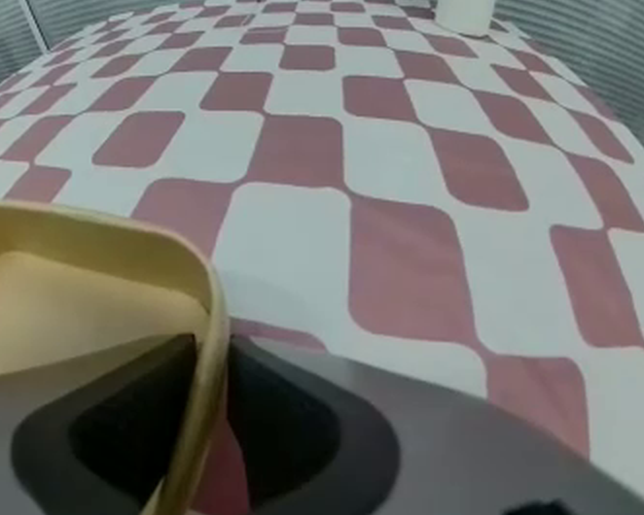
Operator: I'd like the distance from the camera to the container at [14, 308]. Measure in inches. Just the number.
Robot: 4.1
Operator: Between point [102, 113] and the table at [413, 228], what's closest to the camera?
Robot: table at [413, 228]
Operator: distance from camera to point [360, 224]? Measure in inches. Just the number.
Robot: 6.9
Operator: Point [477, 170] is it farther from camera than point [141, 329]? (Y/N)
Robot: Y.
Operator: please estimate depth for point [366, 53]
Measure in inches. Just the number.
Robot: 12.4
